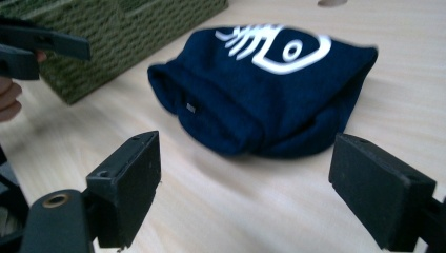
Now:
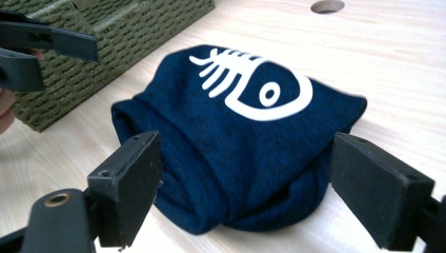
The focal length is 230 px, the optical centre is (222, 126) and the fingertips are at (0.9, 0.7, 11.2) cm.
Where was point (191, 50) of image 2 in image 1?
[216, 28]
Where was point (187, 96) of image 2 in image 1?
[216, 60]
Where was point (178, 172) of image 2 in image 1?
[214, 111]
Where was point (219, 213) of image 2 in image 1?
[256, 136]
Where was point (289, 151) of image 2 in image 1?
[314, 88]
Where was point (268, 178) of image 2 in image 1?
[297, 111]
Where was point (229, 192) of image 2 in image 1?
[263, 121]
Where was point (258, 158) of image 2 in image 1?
[285, 98]
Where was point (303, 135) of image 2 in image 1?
[325, 75]
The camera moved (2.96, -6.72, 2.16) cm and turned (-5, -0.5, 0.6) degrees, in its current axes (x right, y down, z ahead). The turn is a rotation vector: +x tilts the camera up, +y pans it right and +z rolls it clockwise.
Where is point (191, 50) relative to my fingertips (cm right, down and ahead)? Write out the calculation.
Same point in image 1: (216, 28)
Lens distortion: small
Without the rotation = (216, 28) rotated by (5, 0.5, -0.6) degrees = (217, 3)
Disparity in y = 3 − 50 = -47 px
Pixels from centre = 3 − 126 = -123 px
Depth = (focal length × move down − pixels from centre × move ahead) ÷ disparity = (230 × (-6.72) − (-123) × 2.16) ÷ (-47) = (-1545.6 − (-265.68)) ÷ (-47) = -1279.92 ÷ (-47) = 27.2 cm
Right of the camera = (x − centre x) × depth ÷ focal length = (191 − 222) × 27.2 ÷ 230 = -3.7 cm
Down from the camera = (y − centre y) × depth ÷ focal length = (50 − 126) × 27.2 ÷ 230 = -9.0 cm
From the fingertips = (right, down, depth) − fingertips = (-3.7, -9.0, 27.2) − (0.9, 0.7, 11.2) = (-4.6, -9.7, 16.0) cm
Between the fingers? no
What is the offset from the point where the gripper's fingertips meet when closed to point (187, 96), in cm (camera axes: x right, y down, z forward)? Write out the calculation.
Same point in image 1: (216, 60)
Lens distortion: small
Without the rotation = (216, 60) rotated by (5, 0.5, -0.6) degrees = (217, 38)
Disparity in y = 38 − 96 = -58 px
Pixels from centre = 38 − 126 = -88 px
Depth = (focal length × move down − pixels from centre × move ahead) ÷ disparity = (230 × (-6.72) − (-88) × 2.16) ÷ (-58) = (-1545.6 − (-190.08)) ÷ (-58) = -1355.52 ÷ (-58) = 23.4 cm
Right of the camera = (x − centre x) × depth ÷ focal length = (187 − 222) × 23.4 ÷ 230 = -3.6 cm
Down from the camera = (y − centre y) × depth ÷ focal length = (96 − 126) × 23.4 ÷ 230 = -3.1 cm
From the fingertips = (right, down, depth) − fingertips = (-3.6, -3.1, 23.4) − (0.9, 0.7, 11.2) = (-4.5, -3.8, 12.2) cm
Between the fingers? no
